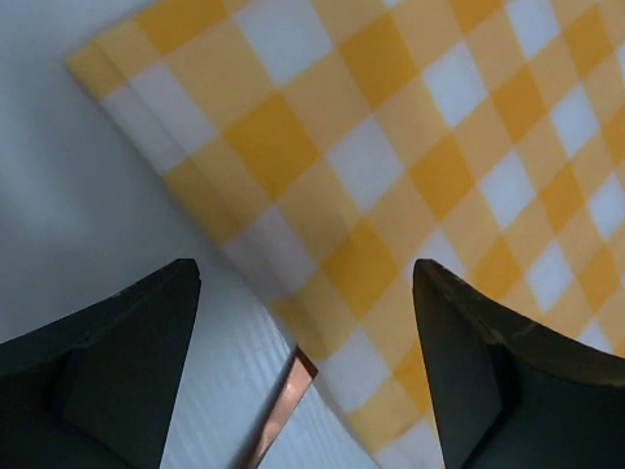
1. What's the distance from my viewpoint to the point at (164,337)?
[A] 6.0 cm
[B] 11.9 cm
B
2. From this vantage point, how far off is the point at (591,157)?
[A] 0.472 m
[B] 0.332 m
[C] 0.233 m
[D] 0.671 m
C
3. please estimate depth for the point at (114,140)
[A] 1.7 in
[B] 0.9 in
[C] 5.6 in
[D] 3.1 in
C
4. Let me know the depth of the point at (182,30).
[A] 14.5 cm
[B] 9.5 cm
A
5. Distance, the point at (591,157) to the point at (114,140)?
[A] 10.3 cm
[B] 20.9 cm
B
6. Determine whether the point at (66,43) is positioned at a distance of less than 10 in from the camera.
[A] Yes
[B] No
A
